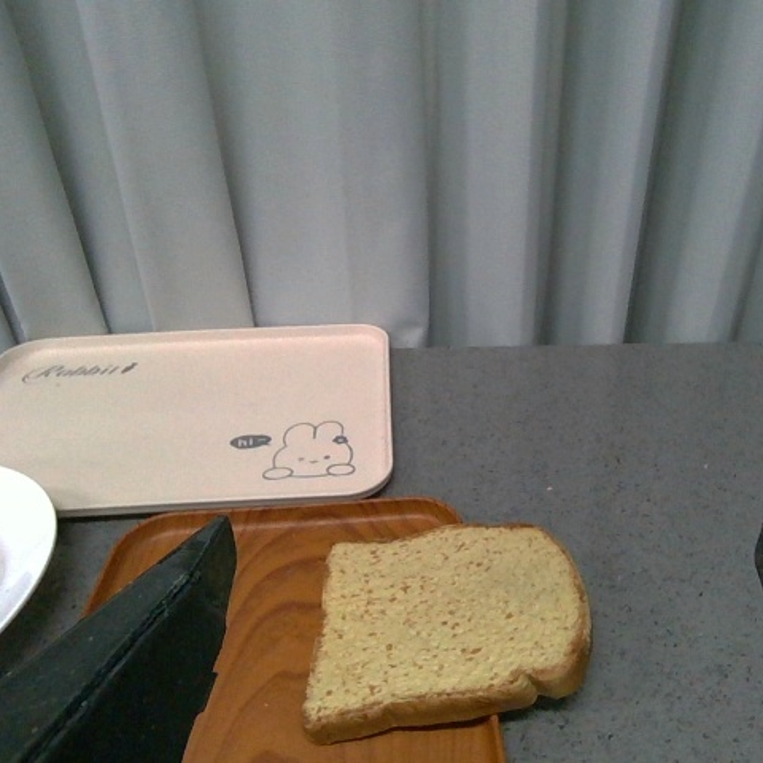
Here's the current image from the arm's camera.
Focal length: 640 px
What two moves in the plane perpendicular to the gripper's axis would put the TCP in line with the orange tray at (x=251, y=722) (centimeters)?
9.7 centimeters left, 22.7 centimeters down
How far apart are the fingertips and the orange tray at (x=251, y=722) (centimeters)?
27.0 centimeters
